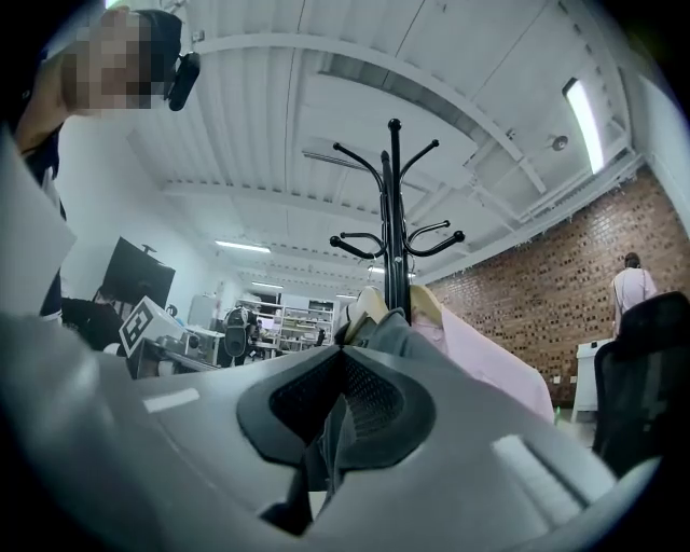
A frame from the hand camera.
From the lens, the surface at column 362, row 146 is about 45.3 inches away.
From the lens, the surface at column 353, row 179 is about 73.0 inches away.
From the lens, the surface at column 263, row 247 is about 115.2 inches away.
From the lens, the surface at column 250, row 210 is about 97.0 inches away.
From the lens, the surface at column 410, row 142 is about 41.9 inches away.
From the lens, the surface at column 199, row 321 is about 114.2 inches away.
